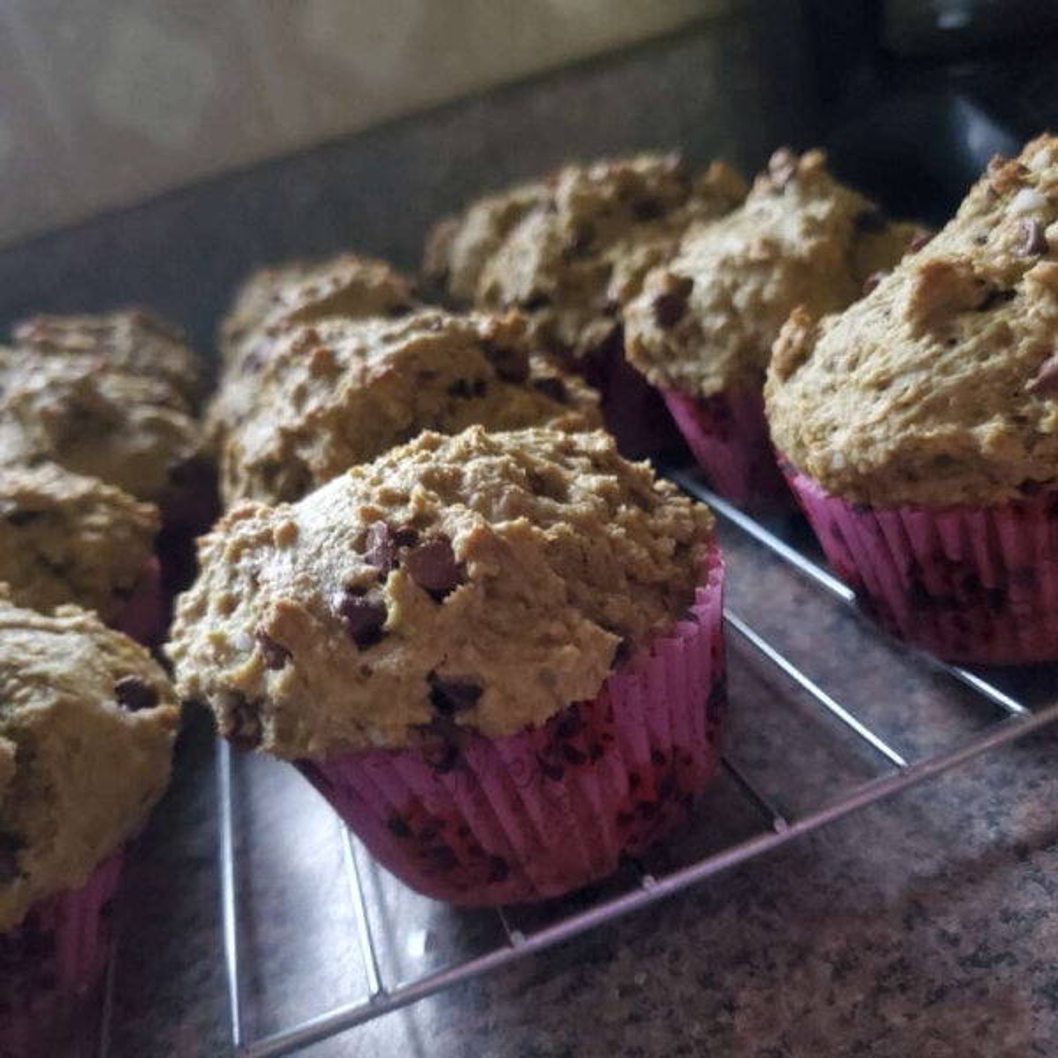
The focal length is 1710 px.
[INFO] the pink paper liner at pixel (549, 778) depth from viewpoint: 240 millimetres
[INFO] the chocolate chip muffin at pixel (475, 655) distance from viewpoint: 231 millimetres
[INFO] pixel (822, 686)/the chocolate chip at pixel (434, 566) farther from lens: Pixel (822, 686)
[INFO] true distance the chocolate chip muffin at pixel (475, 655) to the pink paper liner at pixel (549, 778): 22 millimetres
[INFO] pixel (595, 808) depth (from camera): 245 millimetres
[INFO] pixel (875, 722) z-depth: 269 millimetres
